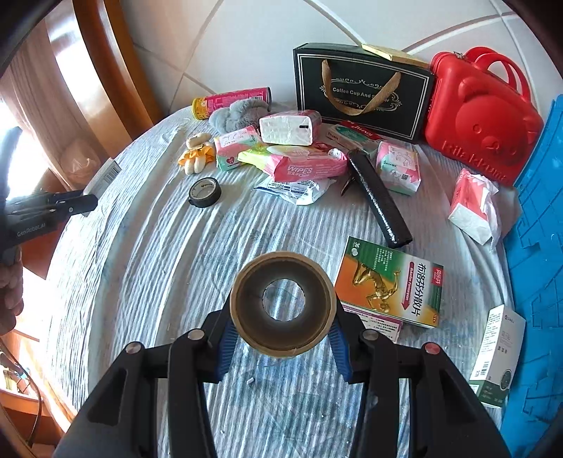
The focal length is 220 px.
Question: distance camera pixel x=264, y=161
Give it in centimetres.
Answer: 27.2 centimetres

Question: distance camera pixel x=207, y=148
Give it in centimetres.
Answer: 38.6 centimetres

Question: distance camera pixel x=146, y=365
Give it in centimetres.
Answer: 6.1 centimetres

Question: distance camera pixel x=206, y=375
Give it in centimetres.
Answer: 6.3 centimetres

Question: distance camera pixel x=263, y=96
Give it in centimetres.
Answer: 44.3 centimetres

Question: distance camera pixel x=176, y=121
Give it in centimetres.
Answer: 54.2 centimetres

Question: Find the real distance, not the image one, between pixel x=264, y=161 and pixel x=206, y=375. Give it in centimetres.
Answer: 25.8 centimetres

